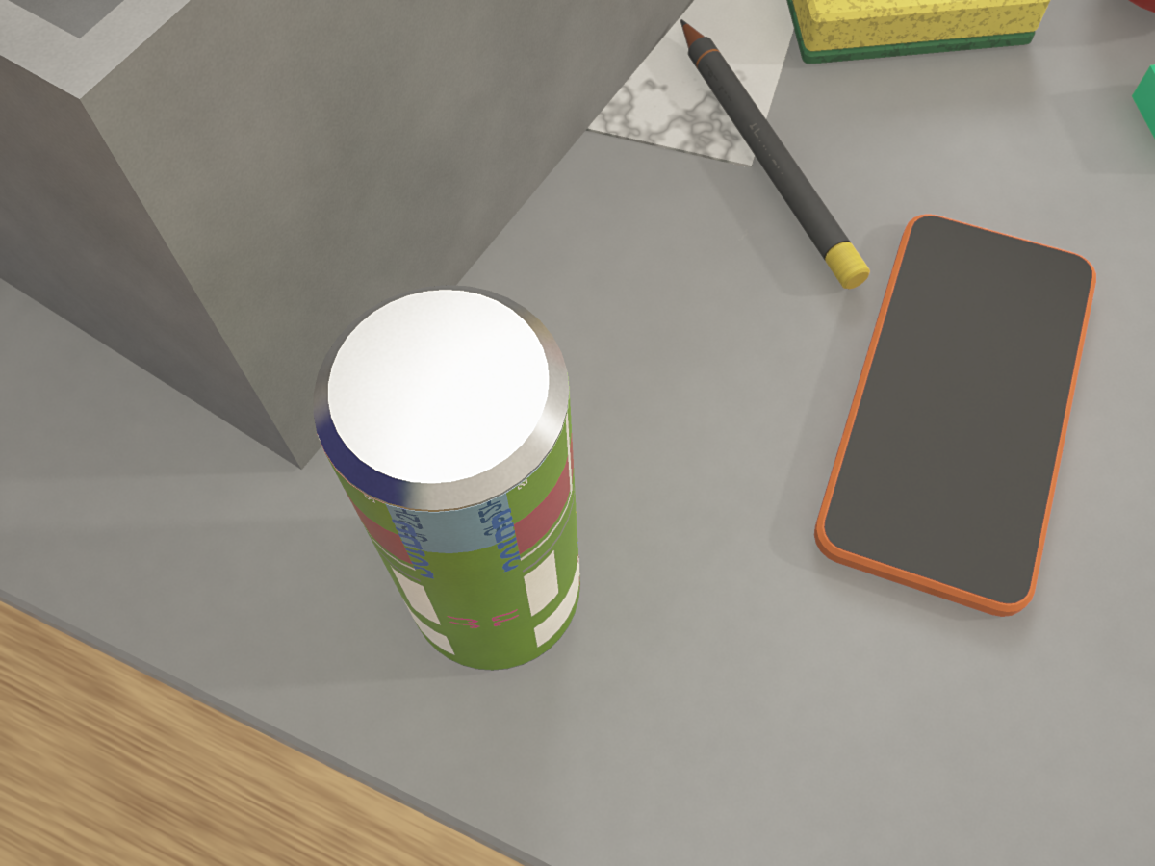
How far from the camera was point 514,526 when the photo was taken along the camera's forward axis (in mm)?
230

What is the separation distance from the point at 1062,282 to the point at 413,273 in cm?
22.5

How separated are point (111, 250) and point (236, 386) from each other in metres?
0.055

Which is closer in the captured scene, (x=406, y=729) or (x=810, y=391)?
(x=406, y=729)

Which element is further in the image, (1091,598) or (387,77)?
(1091,598)

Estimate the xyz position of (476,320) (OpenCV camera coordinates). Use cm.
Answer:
(-2.1, -2.3, 22.5)

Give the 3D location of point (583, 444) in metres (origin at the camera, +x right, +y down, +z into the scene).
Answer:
(0.002, 0.004, 0.361)

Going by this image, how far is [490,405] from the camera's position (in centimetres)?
21.6

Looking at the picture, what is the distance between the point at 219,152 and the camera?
246 millimetres

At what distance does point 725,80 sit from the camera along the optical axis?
416 mm

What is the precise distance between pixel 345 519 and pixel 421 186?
4.31 inches

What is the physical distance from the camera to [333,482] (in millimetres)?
356

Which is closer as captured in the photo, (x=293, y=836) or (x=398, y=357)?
(x=398, y=357)

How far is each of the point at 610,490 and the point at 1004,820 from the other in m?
0.151

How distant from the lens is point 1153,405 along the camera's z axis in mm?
363

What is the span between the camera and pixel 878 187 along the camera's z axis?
0.407 metres

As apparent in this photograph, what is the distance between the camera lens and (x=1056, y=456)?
0.346 metres
